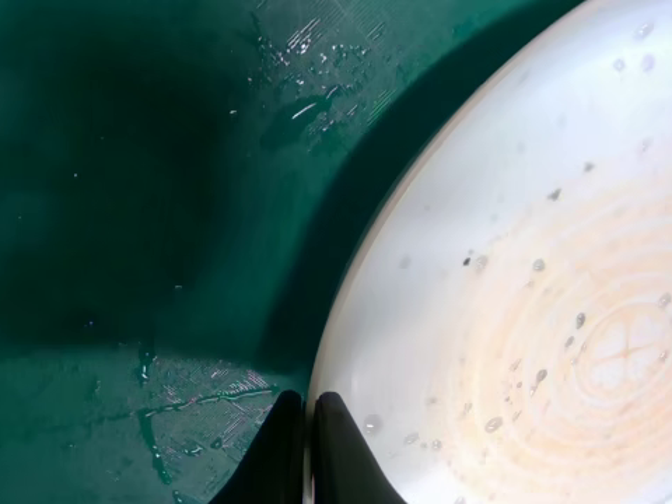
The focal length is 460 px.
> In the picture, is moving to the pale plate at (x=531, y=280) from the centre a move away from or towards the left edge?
away from
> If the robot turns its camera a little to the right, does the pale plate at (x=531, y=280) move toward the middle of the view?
yes
